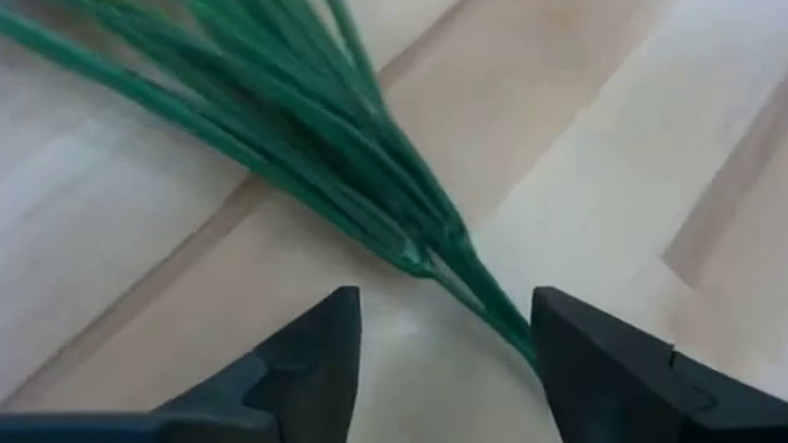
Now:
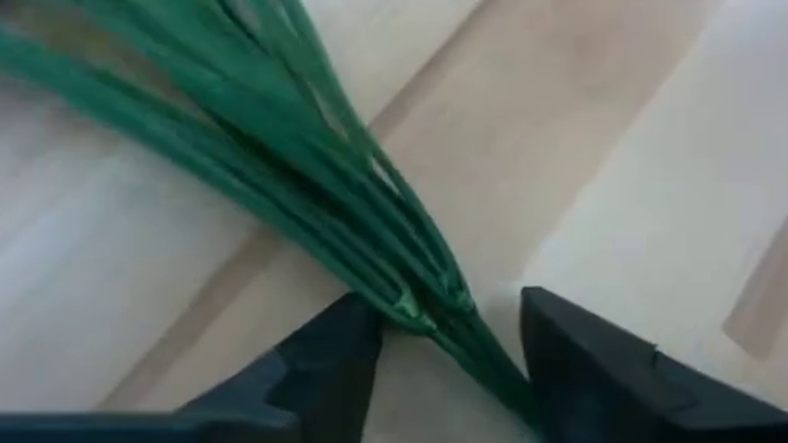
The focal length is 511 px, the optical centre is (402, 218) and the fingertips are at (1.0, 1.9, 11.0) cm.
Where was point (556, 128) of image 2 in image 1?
[535, 88]
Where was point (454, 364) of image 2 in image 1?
[457, 302]
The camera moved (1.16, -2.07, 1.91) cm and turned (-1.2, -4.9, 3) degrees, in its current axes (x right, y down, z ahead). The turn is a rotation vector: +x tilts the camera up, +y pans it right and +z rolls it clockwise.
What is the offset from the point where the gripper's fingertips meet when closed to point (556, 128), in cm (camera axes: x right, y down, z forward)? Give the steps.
Same point in image 1: (535, 88)
Lens distortion: small
Without the rotation = (535, 88) rotated by (1.2, 4.9, -3) degrees = (576, 65)
Shift in y = 65 - 128 = -63 px
Pixels from centre = 65 - 218 = -153 px
Depth = (focal length * move down - pixels from centre * move ahead) / shift = (511 * (-2.07) - (-153) * 1.91) / (-63) = (-1057.77 - (-292.23)) / (-63) = -765.54 / (-63) = 12.2 cm
Right of the camera = (x - centre x) * depth / focal length = (556 - 402) * 12.2 / 511 = 3.7 cm
Down from the camera = (y - centre y) * depth / focal length = (128 - 218) * 12.2 / 511 = -2.1 cm
From the fingertips = (right, down, depth) - fingertips = (3.7, -2.1, 12.2) - (1.0, 1.9, 11.0) = (2.7, -4.0, 1.2) cm
Is that point where the fingertips would close? no
